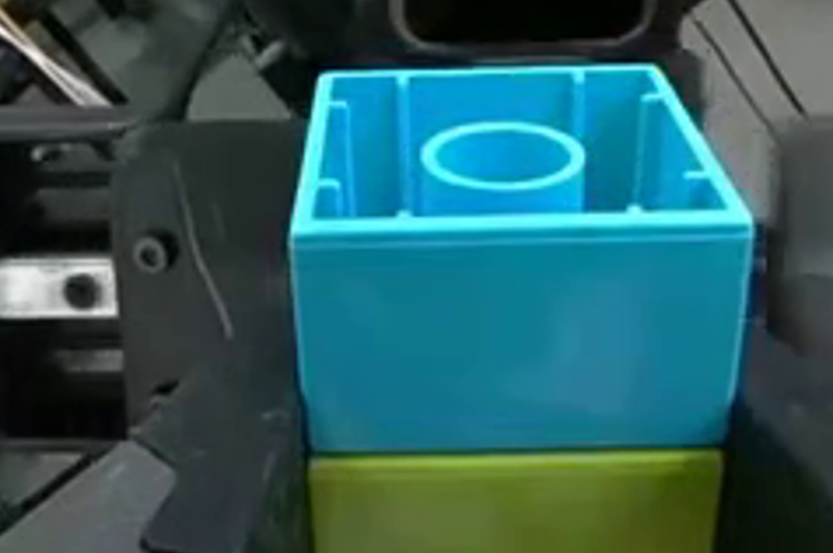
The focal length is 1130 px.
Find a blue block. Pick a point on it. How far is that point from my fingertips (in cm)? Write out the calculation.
Where the fingertips would meet: pixel (506, 340), depth ≈ 10.9 cm
Blue block: pixel (519, 229), depth ≈ 7.9 cm
Forward = object depth - fingertip depth = 7.9 - 10.9 = -3.0 cm
Right of the fingertips ≈ -0.2 cm
Down from the fingertips ≈ -1.3 cm
Distance = sqrt(forward^2 + right^2 + down^2) = sqrt((-3.0)^2 + (-0.2)^2 + (-1.3)^2) = 3.3 cm
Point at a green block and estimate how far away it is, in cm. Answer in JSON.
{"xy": [495, 547], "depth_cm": 9.0}
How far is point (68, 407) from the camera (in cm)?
18.6
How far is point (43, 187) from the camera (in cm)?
18.7
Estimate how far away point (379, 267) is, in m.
0.081
